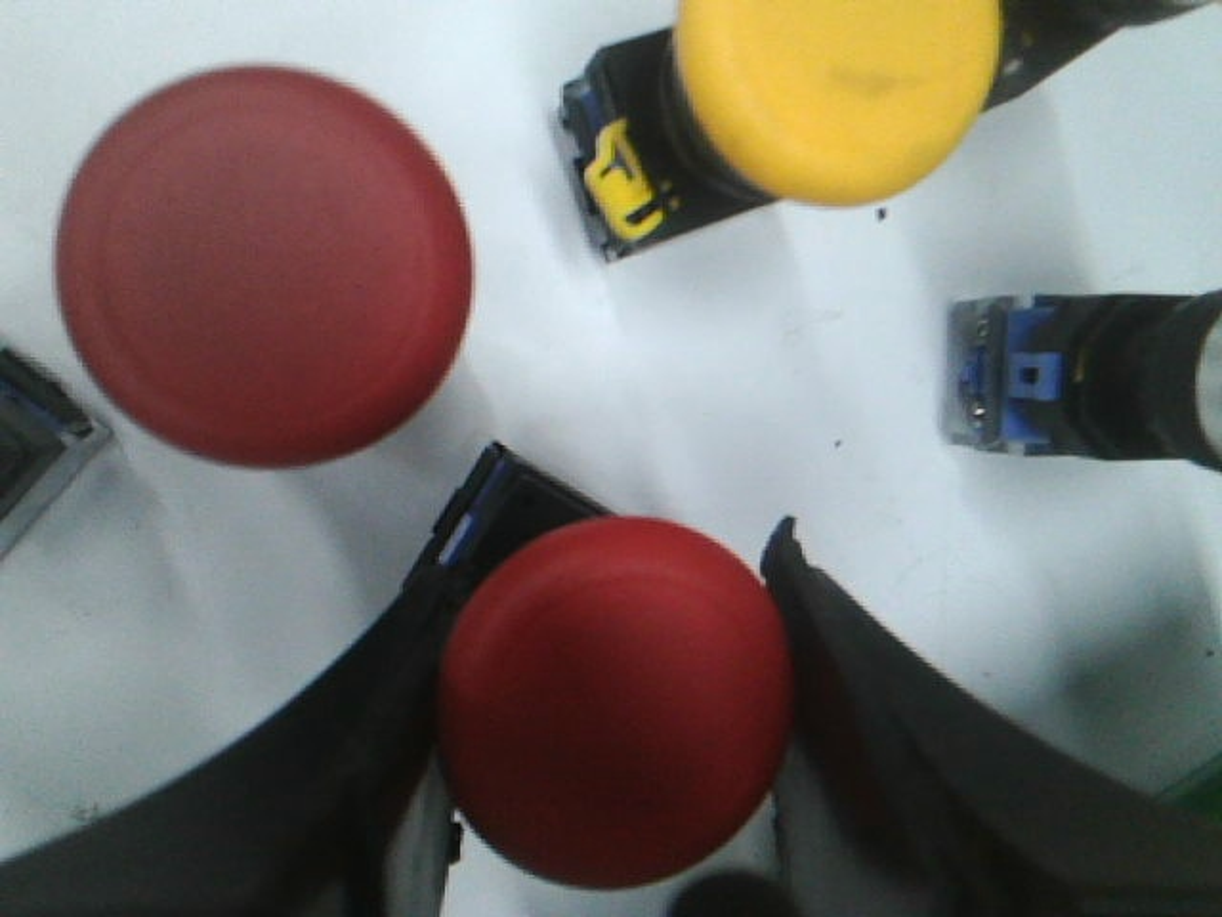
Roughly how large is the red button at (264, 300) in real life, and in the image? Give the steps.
True span ≈ 3.8 cm
Edges: (264, 67), (264, 465)
Span in pixels = 465 - 67 = 398 px
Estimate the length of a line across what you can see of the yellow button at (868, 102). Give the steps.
True span ≈ 3.5 cm
Edges: (690, 102), (984, 102)
Span in pixels = 984 - 690 = 294 px
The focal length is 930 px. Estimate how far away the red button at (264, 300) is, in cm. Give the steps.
Distance = focal length · true span / span in pixels = 930 · 3.8 / 398 = 8.9 cm
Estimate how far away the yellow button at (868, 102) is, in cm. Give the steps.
Distance = focal length · true span / span in pixels = 930 · 3.5 / 294 = 11.1 cm
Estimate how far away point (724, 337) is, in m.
0.18
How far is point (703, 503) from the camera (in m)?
0.18
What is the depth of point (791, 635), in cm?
11.6
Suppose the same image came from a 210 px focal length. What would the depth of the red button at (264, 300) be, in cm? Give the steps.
Distance = focal length · true span / span in pixels = 210 · 3.8 / 398 = 2.0 cm
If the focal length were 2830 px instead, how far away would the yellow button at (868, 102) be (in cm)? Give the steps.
Distance = focal length · true span / span in pixels = 2830 · 3.5 / 294 = 33.7 cm
